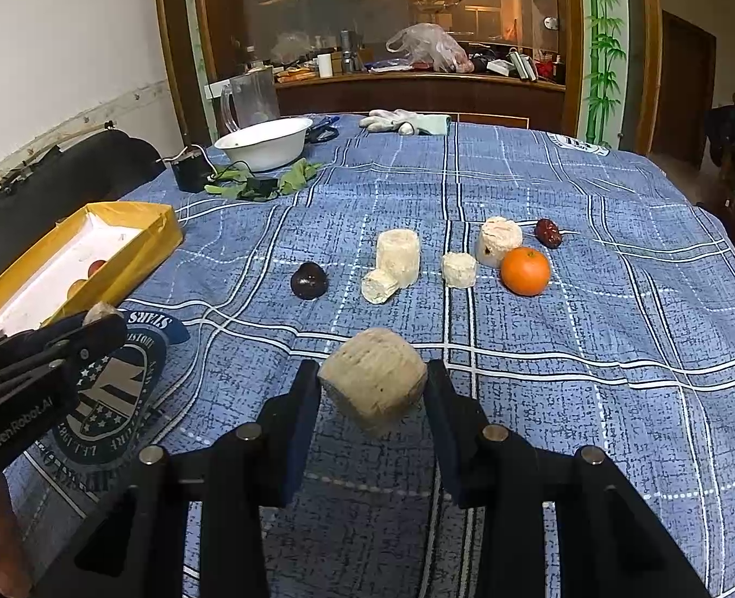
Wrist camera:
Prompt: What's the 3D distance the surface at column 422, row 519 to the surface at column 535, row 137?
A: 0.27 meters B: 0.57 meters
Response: B

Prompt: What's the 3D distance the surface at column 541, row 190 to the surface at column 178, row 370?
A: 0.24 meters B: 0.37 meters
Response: B

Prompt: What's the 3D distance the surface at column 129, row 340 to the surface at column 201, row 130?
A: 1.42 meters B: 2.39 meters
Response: A

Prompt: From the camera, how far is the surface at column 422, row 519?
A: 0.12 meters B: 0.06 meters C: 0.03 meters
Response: A

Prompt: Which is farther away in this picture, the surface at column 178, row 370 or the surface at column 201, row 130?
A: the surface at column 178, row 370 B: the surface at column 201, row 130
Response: B

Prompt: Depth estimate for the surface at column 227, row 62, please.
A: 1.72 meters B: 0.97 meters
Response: B

